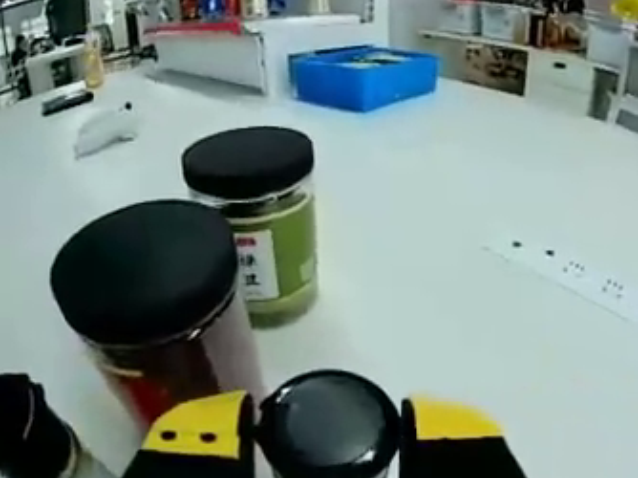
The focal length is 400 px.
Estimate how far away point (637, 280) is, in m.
0.293
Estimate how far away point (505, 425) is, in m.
0.197
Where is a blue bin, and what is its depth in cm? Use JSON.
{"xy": [361, 79], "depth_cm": 69.7}
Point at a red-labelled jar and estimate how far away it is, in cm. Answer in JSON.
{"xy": [146, 278], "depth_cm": 13.9}
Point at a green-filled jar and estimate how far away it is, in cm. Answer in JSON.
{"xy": [253, 173], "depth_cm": 22.4}
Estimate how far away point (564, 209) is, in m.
0.409
